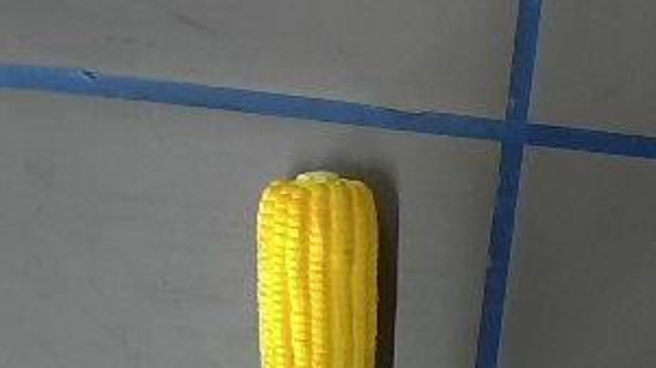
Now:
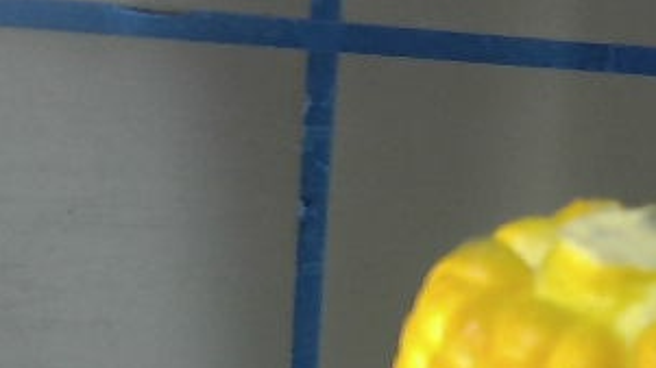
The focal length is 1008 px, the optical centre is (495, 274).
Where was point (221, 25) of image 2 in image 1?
[443, 122]
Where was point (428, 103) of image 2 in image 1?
[588, 184]
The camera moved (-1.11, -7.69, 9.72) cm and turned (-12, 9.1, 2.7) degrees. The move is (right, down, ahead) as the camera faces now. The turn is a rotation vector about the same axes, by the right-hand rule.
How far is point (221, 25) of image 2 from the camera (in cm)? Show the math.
Match in image 1: (443, 122)
Lens distortion: small
Corrected for the turn = (443, 122) rotated by (12, -9.1, -2.7) degrees = (259, -104)
Parallax in y = -104 - 25 = -129 px
Pixels from centre = -104 - 274 = -378 px
Depth = (focal length * move down - pixels from centre * move ahead) / parallax = (1008 * (-7.69) - (-378) * 9.72) / (-129) = (-7751.52 - (-3674.16)) / (-129) = -4077.36 / (-129) = 31.6 cm
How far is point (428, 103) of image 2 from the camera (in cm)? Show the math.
Match in image 1: (588, 184)
Lens distortion: small
Corrected for the turn = (588, 184) rotated by (12, -9.1, -2.7) degrees = (418, -37)
Parallax in y = -37 - 103 = -140 px
Pixels from centre = -37 - 274 = -311 px
Depth = (focal length * move down - pixels from centre * move ahead) / parallax = (1008 * (-7.69) - (-311) * 9.72) / (-140) = (-7751.52 - (-3022.92)) / (-140) = -4728.6 / (-140) = 33.8 cm
